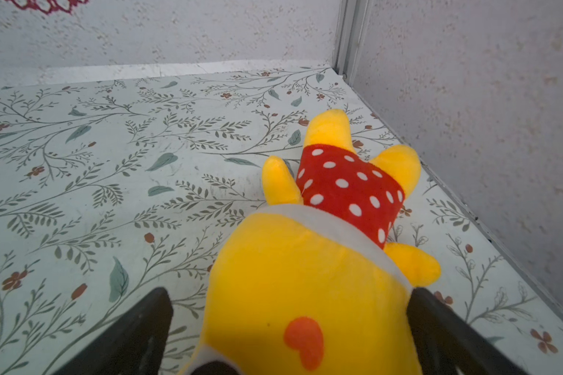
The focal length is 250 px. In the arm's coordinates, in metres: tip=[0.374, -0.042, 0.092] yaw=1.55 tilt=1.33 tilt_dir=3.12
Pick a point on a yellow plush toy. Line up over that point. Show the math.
Yellow plush toy: pixel (303, 291)
Where the gripper would land: (292, 304)
Gap right in the picture ≈ 0.005 m
Gap up in the picture ≈ 0.004 m
Picture right, in the arm's axes = (cos(yaw), sin(yaw)) = (cos(1.55), sin(1.55)) = (0.021, 1.000)
Picture up, in the arm's axes = (-sin(yaw), cos(yaw)) = (-1.000, 0.021)
Move = gap right × picture right + gap up × picture up = 0.005 × (0.021, 1.000) + 0.004 × (-1.000, 0.021) = (-0.004, 0.005) m
New position = tip + move = (0.374, -0.042) + (-0.004, 0.005) = (0.370, -0.037) m
Distance to move = √((-0.004)² + 0.005²) = 0.006 m
Already lined up (within 0.02 m)? 0.006 < 0.02, so yes
